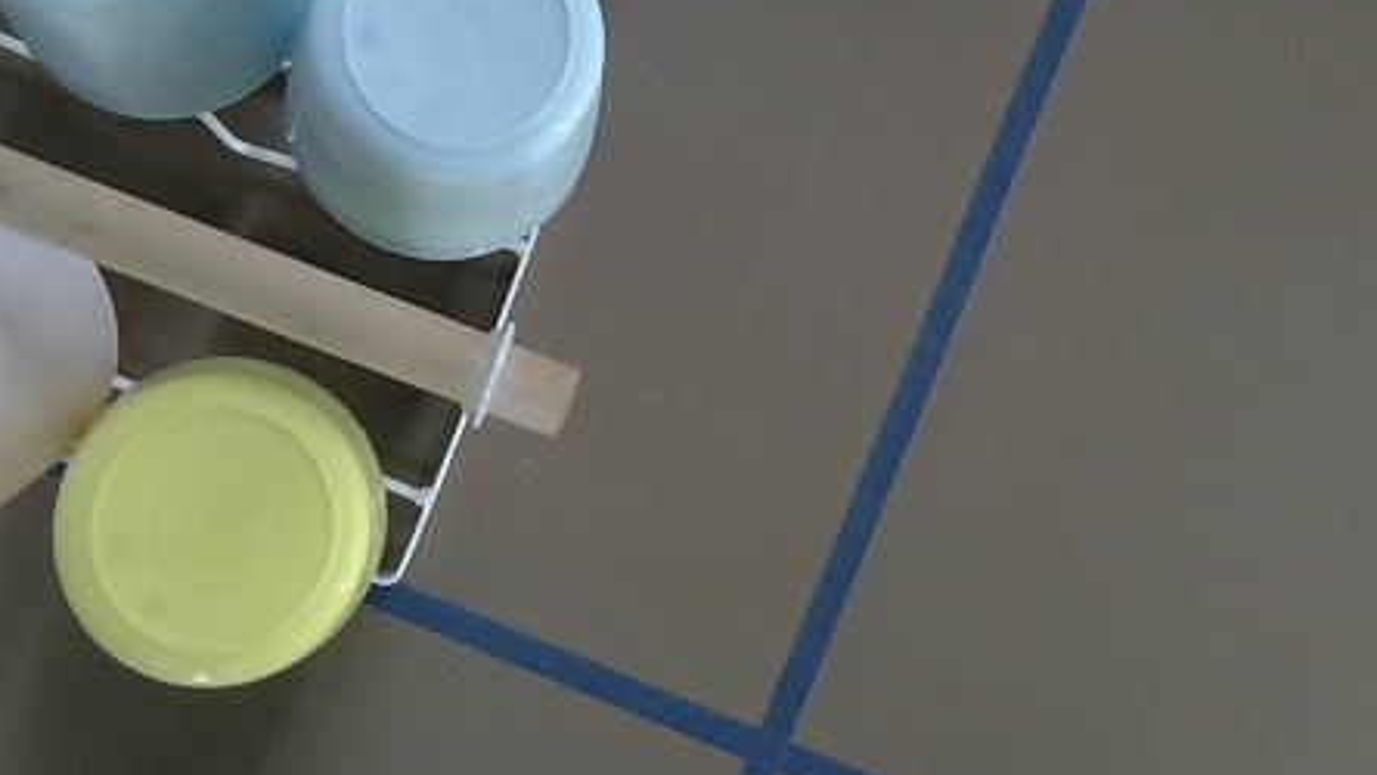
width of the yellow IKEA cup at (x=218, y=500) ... 59 mm
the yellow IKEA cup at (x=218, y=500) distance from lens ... 262 mm
